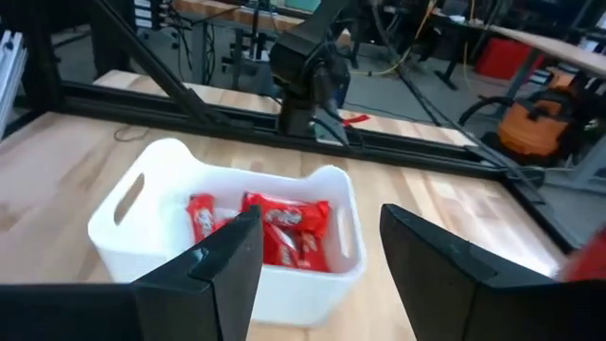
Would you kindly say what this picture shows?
It shows a gripper's view of a white bin with red packets inside, standing on a wooden table in a workshop-like room.
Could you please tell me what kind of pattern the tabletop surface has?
A light wood grain
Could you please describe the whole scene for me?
A white plastic bin holding red packets sits on a light wooden tabletop, with two dark gripper fingers in the foreground. Behind it are black metal frame bars and a dark device with cables. The background is a blurry, cluttered workspace with another table and an orange object on the right.
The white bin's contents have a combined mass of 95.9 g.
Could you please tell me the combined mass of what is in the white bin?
95.9 g
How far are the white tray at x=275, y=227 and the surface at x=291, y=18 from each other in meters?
1.223m
